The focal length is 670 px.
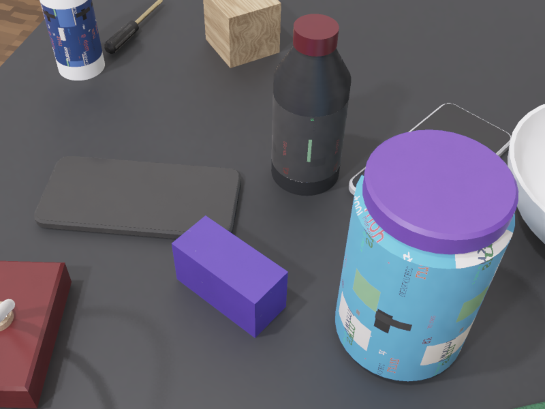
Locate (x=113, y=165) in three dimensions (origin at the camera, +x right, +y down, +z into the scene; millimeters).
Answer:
(-126, -31, 528)

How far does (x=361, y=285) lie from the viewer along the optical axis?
0.368m

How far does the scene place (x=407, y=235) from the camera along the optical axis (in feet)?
1.049

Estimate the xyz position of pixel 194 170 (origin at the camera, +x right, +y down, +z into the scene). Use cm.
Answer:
(-6.2, -2.7, 52.6)

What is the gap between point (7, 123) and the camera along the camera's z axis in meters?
0.571

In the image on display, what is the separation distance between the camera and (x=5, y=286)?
427mm

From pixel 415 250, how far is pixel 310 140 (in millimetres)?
171

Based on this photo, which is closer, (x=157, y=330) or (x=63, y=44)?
(x=157, y=330)

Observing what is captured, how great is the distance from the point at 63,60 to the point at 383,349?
391 millimetres

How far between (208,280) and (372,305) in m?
0.115

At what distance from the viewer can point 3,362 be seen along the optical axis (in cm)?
39.2

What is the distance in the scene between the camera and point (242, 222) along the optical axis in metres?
0.501

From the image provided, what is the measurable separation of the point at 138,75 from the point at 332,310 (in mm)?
304

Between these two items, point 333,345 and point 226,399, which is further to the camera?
point 333,345

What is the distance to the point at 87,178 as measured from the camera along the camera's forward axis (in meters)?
0.517

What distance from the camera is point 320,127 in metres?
0.468

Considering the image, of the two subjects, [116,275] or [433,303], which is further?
[116,275]
